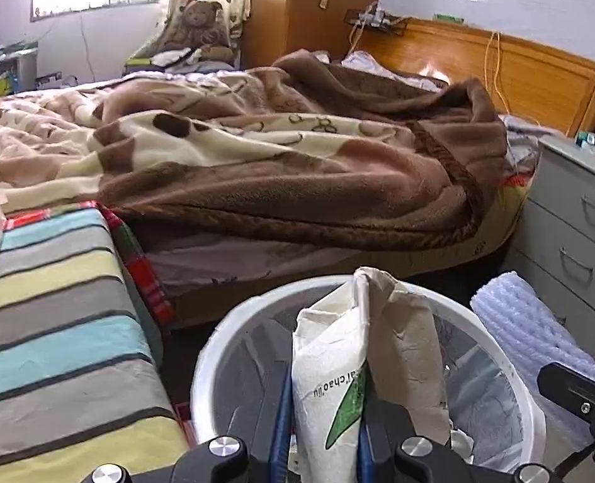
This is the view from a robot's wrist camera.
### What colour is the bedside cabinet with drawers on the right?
Grey

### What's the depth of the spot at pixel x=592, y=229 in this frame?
Close to 66.7 centimeters.

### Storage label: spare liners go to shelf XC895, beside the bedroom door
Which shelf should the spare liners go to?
XC895

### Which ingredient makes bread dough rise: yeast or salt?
Yeast

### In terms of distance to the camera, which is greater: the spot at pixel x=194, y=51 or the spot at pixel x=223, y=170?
Probably the spot at pixel x=194, y=51.

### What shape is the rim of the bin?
Round

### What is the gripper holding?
A crumpled paper bag

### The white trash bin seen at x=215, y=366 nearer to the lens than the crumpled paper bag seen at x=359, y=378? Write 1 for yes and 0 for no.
0

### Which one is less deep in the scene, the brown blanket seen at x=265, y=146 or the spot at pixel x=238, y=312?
the spot at pixel x=238, y=312

